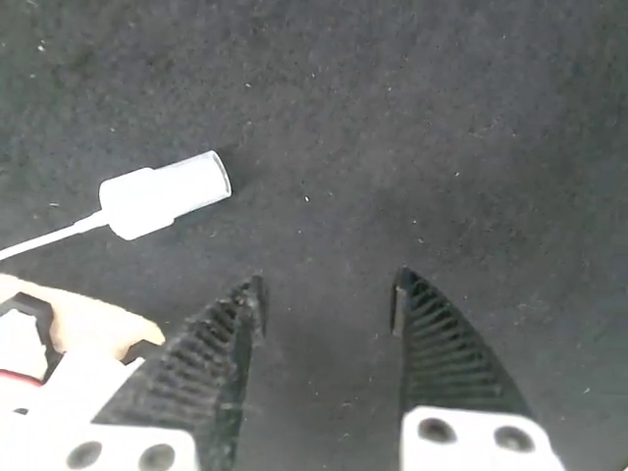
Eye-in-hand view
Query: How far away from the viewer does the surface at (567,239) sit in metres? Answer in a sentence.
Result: From the viewpoint of this photo, the surface at (567,239) is 0.193 m away.
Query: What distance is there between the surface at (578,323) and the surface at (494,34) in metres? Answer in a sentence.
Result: The estimated distance from the surface at (494,34) to the surface at (578,323) is 0.138 m.
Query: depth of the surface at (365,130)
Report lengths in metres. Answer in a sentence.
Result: The depth at the surface at (365,130) is 0.170 m.
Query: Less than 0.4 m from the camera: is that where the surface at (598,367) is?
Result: Yes.
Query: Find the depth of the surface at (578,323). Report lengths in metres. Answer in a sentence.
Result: The surface at (578,323) appears at a camera distance of 0.210 m.
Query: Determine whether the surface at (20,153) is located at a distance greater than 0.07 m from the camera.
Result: Yes.
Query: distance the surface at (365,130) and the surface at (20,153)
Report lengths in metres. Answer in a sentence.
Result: The distance separating the surface at (365,130) and the surface at (20,153) is roughly 0.128 m.
